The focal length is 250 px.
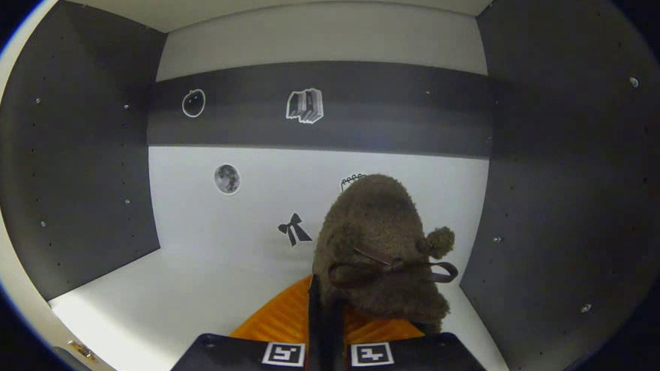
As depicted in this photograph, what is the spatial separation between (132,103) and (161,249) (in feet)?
0.954

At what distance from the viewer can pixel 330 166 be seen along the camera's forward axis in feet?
0.915

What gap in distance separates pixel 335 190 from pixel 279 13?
293 mm

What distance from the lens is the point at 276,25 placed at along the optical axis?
250 mm

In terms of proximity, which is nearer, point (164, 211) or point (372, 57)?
point (372, 57)

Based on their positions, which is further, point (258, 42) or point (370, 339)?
point (258, 42)

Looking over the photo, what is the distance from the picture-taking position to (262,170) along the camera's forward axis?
0.290 meters

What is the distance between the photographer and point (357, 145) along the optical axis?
0.270 metres

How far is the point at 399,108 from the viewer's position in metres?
0.256

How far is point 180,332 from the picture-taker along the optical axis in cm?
16.6

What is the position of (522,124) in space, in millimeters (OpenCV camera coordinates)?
(195, -67, 173)

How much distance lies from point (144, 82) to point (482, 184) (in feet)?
1.742

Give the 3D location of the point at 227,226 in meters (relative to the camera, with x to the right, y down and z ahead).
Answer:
(-0.145, 0.068, 0.311)

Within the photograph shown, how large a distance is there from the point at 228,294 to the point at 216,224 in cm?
11.6

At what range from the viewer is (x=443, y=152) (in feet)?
0.851

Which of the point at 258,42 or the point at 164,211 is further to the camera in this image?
the point at 164,211

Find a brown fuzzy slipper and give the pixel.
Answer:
[380, 250]

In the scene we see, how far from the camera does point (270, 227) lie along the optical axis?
0.992 feet
